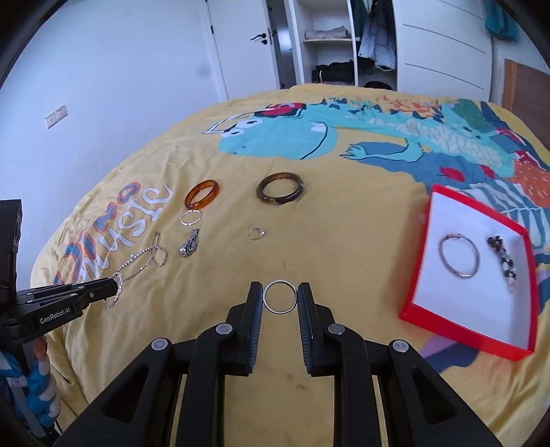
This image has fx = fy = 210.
Report the depth value at the point at [207, 91]. No need to be exact.
1.8 meters.
Given the point at [442, 200] and the point at [139, 144], return the one closer to the camera.
The point at [442, 200].
Can you tell how far the point at [190, 68] is from the camera? No need to be exact.
1.5 meters.
Depth reading at the point at [426, 301]? No need to be exact.
0.2 meters.
Please tell me the depth of the point at [261, 88] as seen from the camera. No need to be exact.
1.6 meters.
Find the distance between the point at [153, 335] and the camera. No need to be exact.
0.2 meters.
